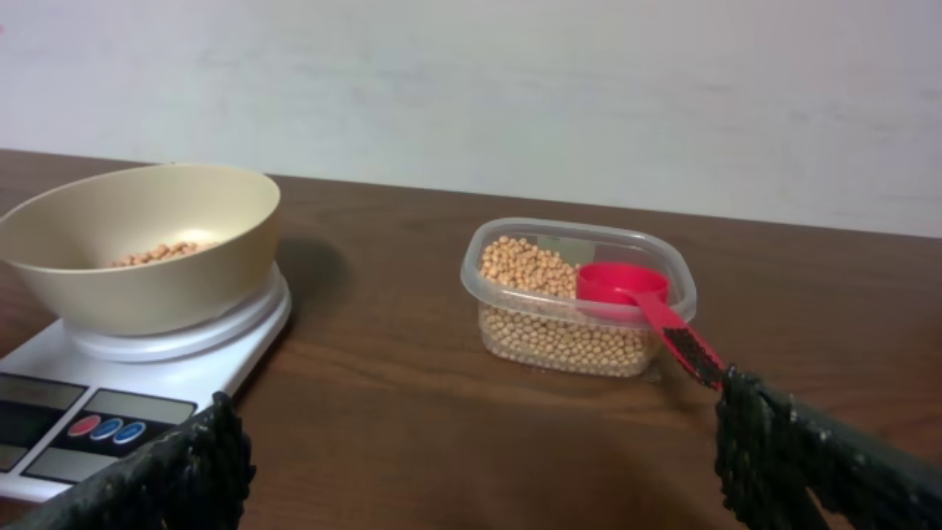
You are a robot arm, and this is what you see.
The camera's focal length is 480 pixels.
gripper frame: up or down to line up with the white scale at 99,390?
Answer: down
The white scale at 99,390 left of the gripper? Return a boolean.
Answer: True
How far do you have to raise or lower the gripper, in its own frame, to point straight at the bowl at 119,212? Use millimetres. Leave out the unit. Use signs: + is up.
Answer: -48
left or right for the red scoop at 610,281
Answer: right
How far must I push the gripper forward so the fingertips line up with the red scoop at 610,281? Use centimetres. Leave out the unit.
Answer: 24.8
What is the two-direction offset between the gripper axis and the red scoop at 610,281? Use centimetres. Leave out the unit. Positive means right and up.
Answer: (10.5, -9.0)
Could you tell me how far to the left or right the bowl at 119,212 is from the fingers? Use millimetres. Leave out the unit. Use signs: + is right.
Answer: -275
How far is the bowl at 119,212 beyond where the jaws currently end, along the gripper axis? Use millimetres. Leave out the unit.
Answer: 282
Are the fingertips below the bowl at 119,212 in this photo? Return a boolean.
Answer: True
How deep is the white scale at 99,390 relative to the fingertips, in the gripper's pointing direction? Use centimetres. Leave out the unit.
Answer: 15.4
